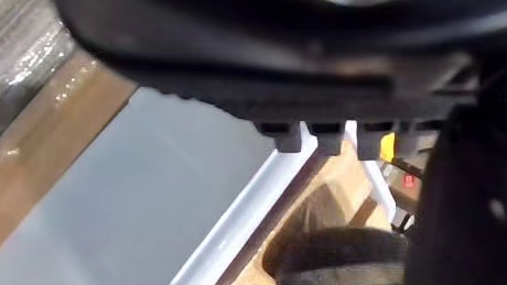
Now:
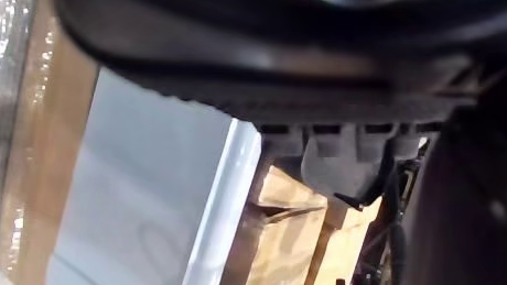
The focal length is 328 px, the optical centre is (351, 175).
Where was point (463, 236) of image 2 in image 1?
on the gripper
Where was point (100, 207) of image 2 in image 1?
[37, 264]
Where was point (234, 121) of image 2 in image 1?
[222, 224]
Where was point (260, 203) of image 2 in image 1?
out of view
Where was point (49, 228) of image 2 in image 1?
out of view
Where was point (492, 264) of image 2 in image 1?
on the gripper
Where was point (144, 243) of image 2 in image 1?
out of view
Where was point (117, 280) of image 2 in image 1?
out of view
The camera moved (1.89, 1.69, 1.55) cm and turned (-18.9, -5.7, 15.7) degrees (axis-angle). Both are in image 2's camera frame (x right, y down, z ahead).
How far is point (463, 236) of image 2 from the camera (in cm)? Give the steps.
In image 1: it moves with the camera, so can't triangulate
Estimated depth ≈ 5.1 cm
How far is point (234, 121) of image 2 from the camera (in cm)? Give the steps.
In image 1: (222, 224)
Lens distortion: small
With the camera's turn undone = (222, 224) rotated by (18.9, 5.7, -15.7) degrees = (262, 144)
Parallax in x = 262 − 234 = 28 px
Pixels from centre = 262 − 351 = -89 px
Depth = (focal length × move right − pixels from centre × move ahead) ÷ parallax = (328 × 1.89 − (-89) × 1.55) ÷ 28 = (619.92 − (-137.95)) ÷ 28 = 757.87 ÷ 28 = 27.1 cm
